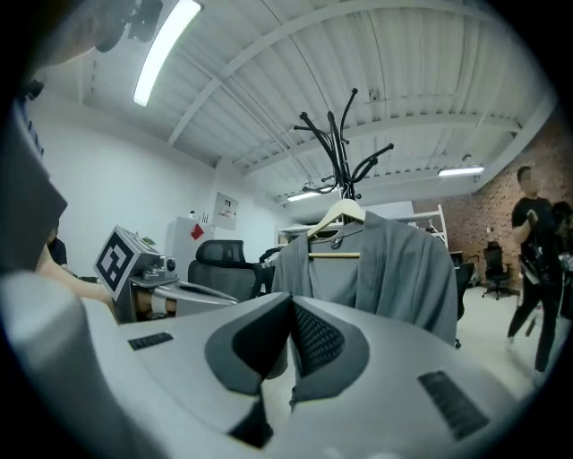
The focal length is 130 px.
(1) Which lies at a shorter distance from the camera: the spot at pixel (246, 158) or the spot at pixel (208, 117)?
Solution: the spot at pixel (208, 117)
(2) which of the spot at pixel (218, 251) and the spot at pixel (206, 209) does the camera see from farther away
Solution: the spot at pixel (206, 209)
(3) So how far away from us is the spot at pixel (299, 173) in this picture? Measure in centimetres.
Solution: 278 cm
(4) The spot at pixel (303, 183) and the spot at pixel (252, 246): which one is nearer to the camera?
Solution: the spot at pixel (252, 246)
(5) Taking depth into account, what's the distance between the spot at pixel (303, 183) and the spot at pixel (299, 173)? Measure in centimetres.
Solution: 42 cm
